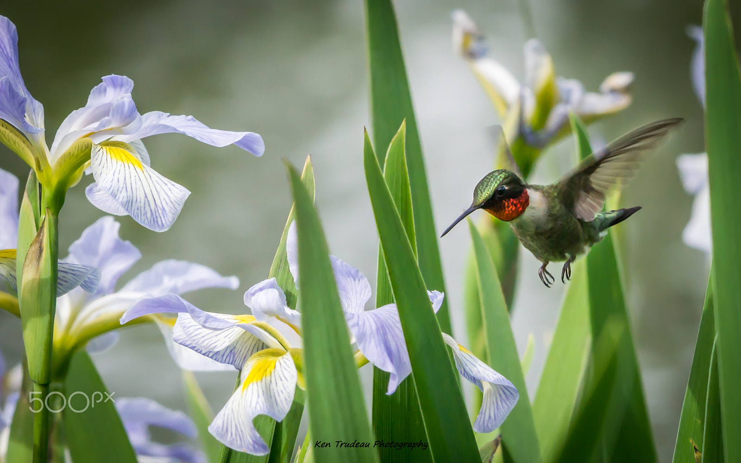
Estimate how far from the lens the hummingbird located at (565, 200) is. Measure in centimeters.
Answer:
22.3 cm.
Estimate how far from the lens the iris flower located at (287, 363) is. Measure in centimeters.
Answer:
16.8 cm.
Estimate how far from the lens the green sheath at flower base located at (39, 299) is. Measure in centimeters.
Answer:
16.8 cm.
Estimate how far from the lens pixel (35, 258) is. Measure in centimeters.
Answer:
16.9 cm.
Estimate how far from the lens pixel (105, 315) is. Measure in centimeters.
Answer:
23.2 cm.
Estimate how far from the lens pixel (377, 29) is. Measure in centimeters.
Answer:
23.1 cm.
